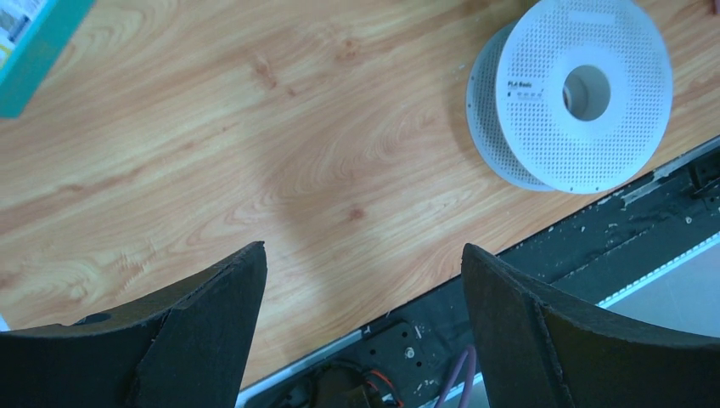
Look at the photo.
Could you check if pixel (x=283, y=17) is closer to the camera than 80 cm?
yes
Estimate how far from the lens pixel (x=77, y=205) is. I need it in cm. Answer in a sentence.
Pixel (x=77, y=205) appears at a camera distance of 34.6 cm.
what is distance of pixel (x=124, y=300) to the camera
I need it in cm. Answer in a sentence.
Measured from the camera, pixel (x=124, y=300) is 36.1 cm away.
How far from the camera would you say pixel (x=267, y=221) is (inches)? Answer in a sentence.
In this image, the depth of pixel (x=267, y=221) is roughly 15.0 in.
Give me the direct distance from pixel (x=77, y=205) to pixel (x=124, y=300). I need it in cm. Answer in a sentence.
Pixel (x=77, y=205) and pixel (x=124, y=300) sit about 10.2 cm from each other.
